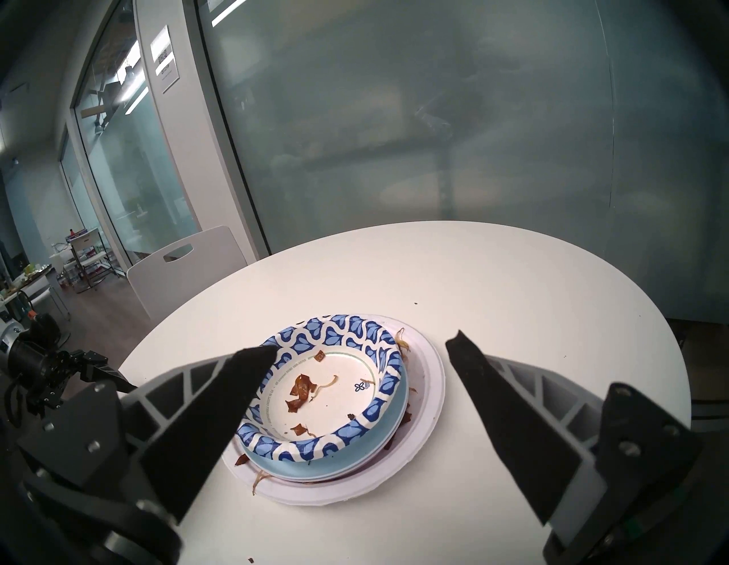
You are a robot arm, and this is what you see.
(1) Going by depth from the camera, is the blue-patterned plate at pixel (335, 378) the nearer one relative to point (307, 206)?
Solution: Yes.
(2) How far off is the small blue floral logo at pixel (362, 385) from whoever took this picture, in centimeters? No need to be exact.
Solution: Depth: 30 centimeters.
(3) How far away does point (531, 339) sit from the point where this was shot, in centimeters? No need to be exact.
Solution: It's 32 centimeters away.
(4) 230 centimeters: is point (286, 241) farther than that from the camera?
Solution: No.
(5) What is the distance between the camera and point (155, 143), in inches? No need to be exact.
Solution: 63 inches.
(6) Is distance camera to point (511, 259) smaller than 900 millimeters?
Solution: Yes.
